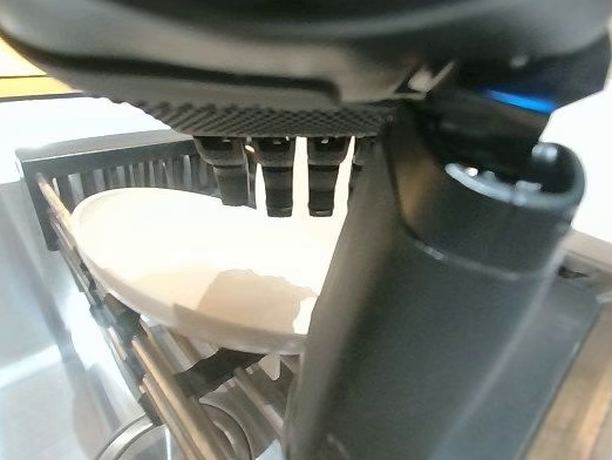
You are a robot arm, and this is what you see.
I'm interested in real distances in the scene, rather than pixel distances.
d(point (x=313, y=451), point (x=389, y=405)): 2.7 centimetres.
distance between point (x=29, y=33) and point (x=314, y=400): 7.8 centimetres.
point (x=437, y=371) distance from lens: 6.2 centimetres.
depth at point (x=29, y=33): 5.0 centimetres.
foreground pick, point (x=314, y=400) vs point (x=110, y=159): Point (x=314, y=400).
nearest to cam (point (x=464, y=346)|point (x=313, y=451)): Point (x=464, y=346).
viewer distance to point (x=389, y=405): 6.8 centimetres.
